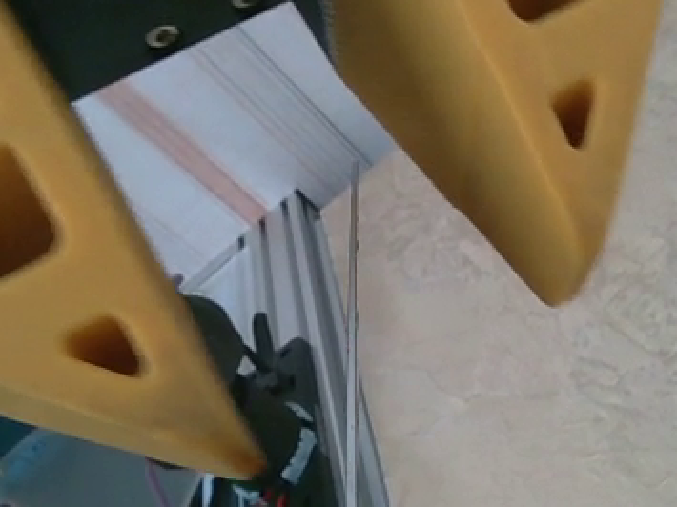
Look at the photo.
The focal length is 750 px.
Relative to the camera, the surface at (82, 52) sits at a depth of twelve centimetres.
The camera sees the surface at (96, 380) at a depth of six centimetres.
Along the camera's viewing axis, the surface at (248, 488) is forty-eight centimetres out.
Of the surface at (546, 456) and the surface at (584, 119), the lower depth value goes to the surface at (584, 119).
The distance between the lens and the surface at (65, 315) is six centimetres.
